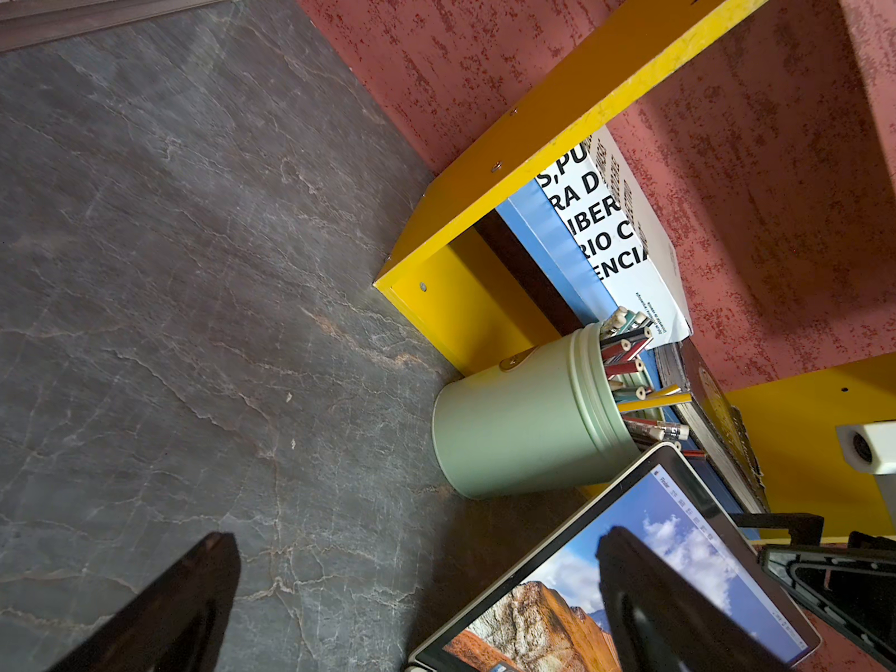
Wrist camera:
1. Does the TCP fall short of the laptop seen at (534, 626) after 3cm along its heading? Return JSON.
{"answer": true}
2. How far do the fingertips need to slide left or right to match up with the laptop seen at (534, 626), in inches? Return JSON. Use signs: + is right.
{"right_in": 2.9}
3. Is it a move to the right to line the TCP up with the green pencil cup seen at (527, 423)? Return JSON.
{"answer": true}
